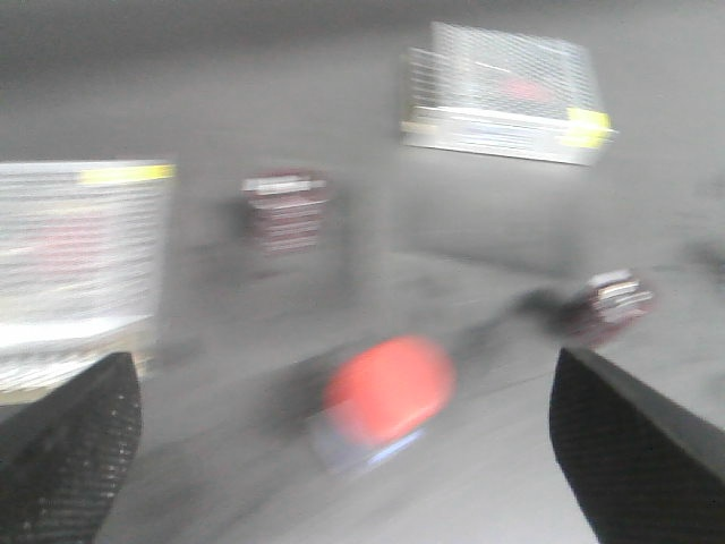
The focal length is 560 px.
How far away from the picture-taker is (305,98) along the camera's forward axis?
1.435 feet

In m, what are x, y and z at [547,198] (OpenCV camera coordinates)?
(0.148, -0.037, 0.418)

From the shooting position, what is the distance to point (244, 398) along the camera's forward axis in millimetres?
304

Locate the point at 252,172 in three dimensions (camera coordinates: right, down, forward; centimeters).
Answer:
(-6.7, -5.2, 39.0)

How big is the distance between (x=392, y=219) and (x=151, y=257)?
15.8cm

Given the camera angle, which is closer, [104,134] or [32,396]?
[32,396]

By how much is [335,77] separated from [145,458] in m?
0.312

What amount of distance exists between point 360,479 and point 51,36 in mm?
396

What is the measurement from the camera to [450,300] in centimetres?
35.7

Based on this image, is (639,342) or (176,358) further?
(639,342)

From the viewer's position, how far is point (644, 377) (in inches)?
13.68

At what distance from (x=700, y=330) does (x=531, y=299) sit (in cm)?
11.4

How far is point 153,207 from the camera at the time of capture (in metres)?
0.360

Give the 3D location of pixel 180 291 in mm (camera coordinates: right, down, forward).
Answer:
(-99, 26, 332)

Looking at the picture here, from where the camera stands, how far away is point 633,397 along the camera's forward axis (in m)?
0.088

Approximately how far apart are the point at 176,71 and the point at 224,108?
0.053 meters

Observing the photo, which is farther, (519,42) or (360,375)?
(519,42)

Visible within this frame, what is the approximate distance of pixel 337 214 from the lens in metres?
0.381

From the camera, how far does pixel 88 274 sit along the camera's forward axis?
1.049 ft

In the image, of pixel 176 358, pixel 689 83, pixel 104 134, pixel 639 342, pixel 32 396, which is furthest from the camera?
pixel 689 83

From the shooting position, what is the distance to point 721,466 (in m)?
0.070

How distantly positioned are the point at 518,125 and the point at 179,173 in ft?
0.788

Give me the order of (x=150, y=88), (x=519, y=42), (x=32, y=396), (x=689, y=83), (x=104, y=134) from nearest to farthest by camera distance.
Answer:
(x=32, y=396), (x=104, y=134), (x=150, y=88), (x=519, y=42), (x=689, y=83)
